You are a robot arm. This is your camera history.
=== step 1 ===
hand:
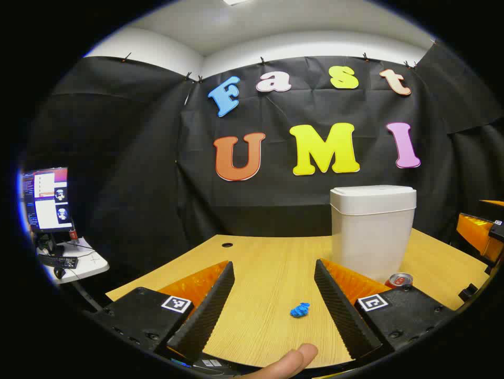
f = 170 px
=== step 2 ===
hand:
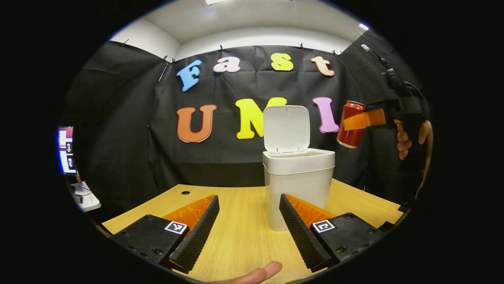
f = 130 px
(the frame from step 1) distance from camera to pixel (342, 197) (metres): 0.278
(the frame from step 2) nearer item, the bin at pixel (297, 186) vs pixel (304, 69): bin at pixel (297, 186)
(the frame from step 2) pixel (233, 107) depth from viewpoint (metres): 0.793
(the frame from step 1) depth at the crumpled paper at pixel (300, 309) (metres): 0.235
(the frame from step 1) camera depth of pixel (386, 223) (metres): 0.241
